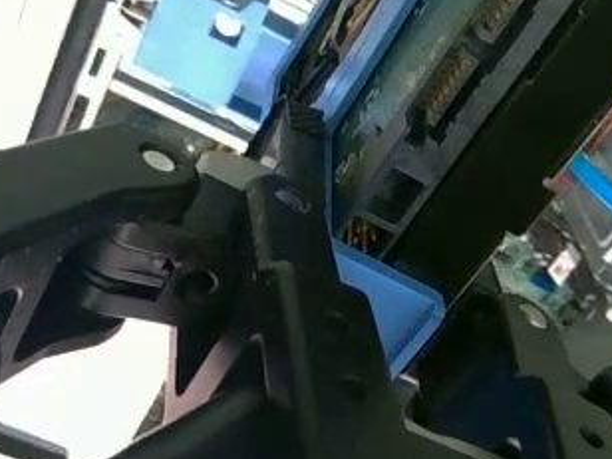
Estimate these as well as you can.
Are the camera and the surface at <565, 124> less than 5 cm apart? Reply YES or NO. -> NO
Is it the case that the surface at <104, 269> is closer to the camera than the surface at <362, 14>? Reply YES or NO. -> YES
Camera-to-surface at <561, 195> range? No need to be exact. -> around 43 cm
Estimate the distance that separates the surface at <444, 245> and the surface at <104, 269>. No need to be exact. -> around 5 cm
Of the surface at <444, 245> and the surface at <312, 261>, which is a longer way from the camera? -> the surface at <444, 245>
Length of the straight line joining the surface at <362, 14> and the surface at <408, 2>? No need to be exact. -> around 3 cm
